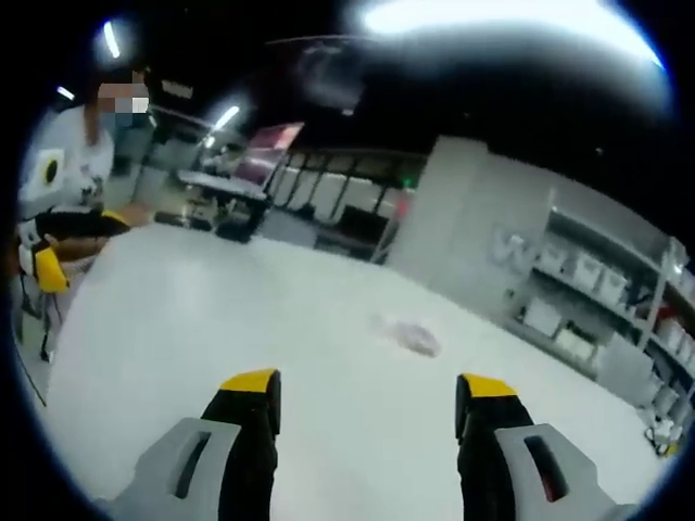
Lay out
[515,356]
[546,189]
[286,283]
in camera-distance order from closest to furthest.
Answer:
[286,283]
[515,356]
[546,189]

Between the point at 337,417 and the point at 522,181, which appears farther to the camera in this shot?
the point at 522,181

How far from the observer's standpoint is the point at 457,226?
100.49 inches

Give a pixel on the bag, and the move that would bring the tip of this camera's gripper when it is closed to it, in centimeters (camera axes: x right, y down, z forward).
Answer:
[407,335], offset (7.3, 6.3, 27.3)

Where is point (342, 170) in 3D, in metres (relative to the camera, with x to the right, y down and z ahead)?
(-0.354, -1.912, 4.142)

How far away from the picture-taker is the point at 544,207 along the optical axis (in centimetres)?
201.5

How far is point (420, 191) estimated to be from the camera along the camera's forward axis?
2.828 m

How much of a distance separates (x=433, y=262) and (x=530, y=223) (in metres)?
1.308

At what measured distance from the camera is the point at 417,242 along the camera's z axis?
9.131ft

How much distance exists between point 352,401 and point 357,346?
0.112m

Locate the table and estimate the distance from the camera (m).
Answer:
[197, 326], 0.188 m

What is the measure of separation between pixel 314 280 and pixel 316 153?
4860mm

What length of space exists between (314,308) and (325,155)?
4.778 m

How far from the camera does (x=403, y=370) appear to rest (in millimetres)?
284

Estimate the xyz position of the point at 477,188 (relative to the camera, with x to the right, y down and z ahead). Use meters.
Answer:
(1.463, -1.035, 2.517)

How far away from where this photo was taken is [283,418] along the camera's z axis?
5.57 inches

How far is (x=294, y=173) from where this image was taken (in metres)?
4.807

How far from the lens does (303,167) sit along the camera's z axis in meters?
4.671

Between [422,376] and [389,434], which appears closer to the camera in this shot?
[389,434]
